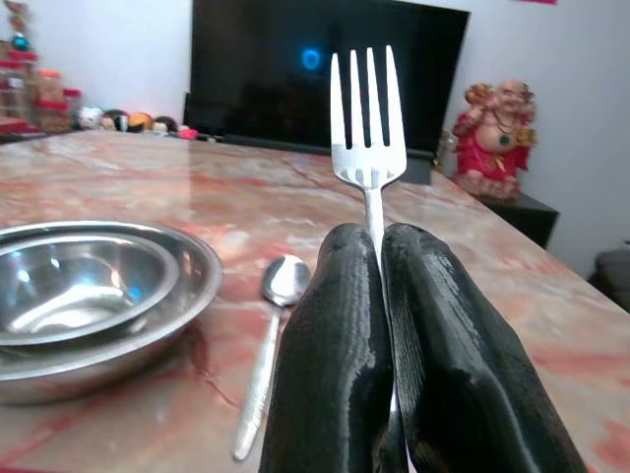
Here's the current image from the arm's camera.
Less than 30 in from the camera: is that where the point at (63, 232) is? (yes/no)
Yes.

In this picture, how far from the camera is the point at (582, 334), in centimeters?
I'd say 33.9 cm.

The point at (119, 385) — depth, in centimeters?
Depth: 22.2 cm.

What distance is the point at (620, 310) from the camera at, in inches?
The point at (620, 310) sits about 15.5 in away.

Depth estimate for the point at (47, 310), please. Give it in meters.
Somewhere near 0.248 m.

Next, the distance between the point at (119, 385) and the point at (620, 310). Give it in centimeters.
About 45.3 cm apart.

